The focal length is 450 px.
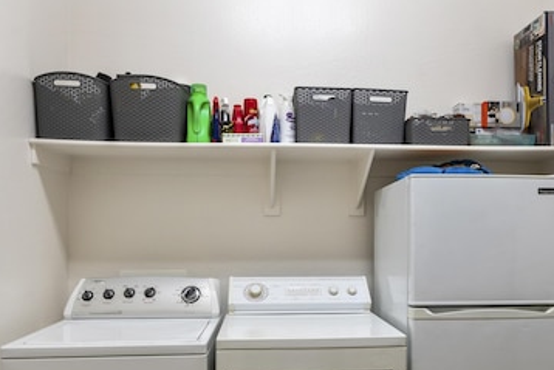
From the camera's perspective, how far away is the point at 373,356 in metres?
1.46

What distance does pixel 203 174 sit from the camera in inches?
88.2

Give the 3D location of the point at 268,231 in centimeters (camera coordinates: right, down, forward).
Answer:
(-4, 24, 222)

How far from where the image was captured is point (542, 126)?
78.9 inches

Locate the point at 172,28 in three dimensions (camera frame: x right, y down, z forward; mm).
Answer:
(-499, -746, 2332)

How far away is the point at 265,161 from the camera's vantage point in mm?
2238

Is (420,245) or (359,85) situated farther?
(359,85)

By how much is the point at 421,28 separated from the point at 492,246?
4.23ft

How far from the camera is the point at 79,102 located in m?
1.94

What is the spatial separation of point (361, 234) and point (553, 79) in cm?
111

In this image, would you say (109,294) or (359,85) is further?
(359,85)

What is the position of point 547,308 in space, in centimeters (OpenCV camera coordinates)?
(100, 46, 154)

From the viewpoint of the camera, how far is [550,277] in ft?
5.07

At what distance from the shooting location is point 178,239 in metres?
2.21

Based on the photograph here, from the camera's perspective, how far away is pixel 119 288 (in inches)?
76.6

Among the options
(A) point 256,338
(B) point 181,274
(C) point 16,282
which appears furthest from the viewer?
(B) point 181,274

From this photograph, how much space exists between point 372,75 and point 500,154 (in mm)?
744

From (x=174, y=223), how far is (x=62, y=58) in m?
0.92

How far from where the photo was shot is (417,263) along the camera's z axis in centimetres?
156

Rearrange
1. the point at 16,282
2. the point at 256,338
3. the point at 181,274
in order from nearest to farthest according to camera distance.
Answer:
1. the point at 256,338
2. the point at 16,282
3. the point at 181,274

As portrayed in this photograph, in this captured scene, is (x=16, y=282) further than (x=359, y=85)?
No

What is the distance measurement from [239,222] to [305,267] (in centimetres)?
40

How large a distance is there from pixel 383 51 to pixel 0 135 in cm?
173
